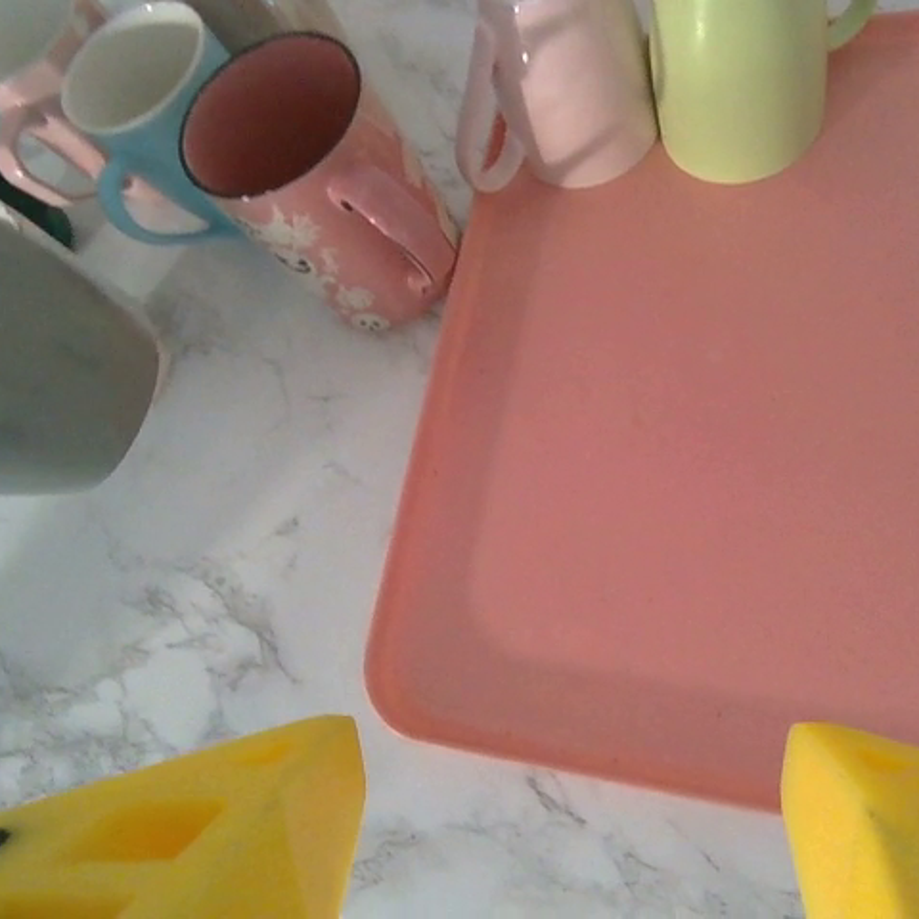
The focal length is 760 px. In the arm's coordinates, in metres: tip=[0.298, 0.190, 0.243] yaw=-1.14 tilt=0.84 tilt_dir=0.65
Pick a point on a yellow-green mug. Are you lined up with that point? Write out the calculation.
Yellow-green mug: at (738, 87)
Going straight down, the gripper lands at: (711, 766)
Gap right in the image ≈ 0.036 m
Gap up in the image ≈ 0.272 m
Image right, in the arm's axes = (cos(yaw), sin(yaw)) = (cos(-1.14), sin(-1.14)) = (0.418, -0.909)
Image up, in the arm's axes = (-sin(yaw), cos(yaw)) = (0.909, 0.418)
Move = gap right × image right + gap up × image up = 0.036 × (0.418, -0.909) + 0.272 × (0.909, 0.418) = (0.262, 0.081) m
New position = tip + move = (0.298, 0.190) + (0.262, 0.081) = (0.560, 0.271) m
Distance to move = √(0.262² + 0.081²) = 0.274 m
Lined up (within 0.02 m)? 0.274 ≥ 0.02, so no
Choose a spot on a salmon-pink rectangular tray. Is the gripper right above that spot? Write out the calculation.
Salmon-pink rectangular tray: at (761, 441)
Going straight down, the gripper lands at: (711, 766)
Gap right in the image ≈ 0.031 m
Gap up in the image ≈ 0.133 m
Image right, in the arm's axes = (cos(yaw), sin(yaw)) = (cos(-1.14), sin(-1.14)) = (0.418, -0.909)
Image up, in the arm's axes = (-sin(yaw), cos(yaw)) = (0.909, 0.418)
Move = gap right × image right + gap up × image up = 0.031 × (0.418, -0.909) + 0.133 × (0.909, 0.418) = (0.134, 0.027) m
New position = tip + move = (0.298, 0.190) + (0.134, 0.027) = (0.432, 0.217) m
Distance to move = √(0.134² + 0.027²) = 0.137 m
Lined up (within 0.02 m)? 0.137 ≥ 0.02, so no
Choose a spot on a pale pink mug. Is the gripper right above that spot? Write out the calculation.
Pale pink mug: at (565, 87)
Going straight down, the gripper lands at: (711, 766)
Gap right in the image ≈ -0.040 m
Gap up in the image ≈ 0.288 m
Image right, in the arm's axes = (cos(yaw), sin(yaw)) = (cos(-1.14), sin(-1.14)) = (0.418, -0.909)
Image up, in the arm's axes = (-sin(yaw), cos(yaw)) = (0.909, 0.418)
Move = gap right × image right + gap up × image up = -0.040 × (0.418, -0.909) + 0.288 × (0.909, 0.418) = (0.245, 0.157) m
New position = tip + move = (0.298, 0.190) + (0.245, 0.157) = (0.543, 0.347) m
Distance to move = √(0.245² + 0.157²) = 0.291 m
Lined up (within 0.02 m)? 0.291 ≥ 0.02, so no
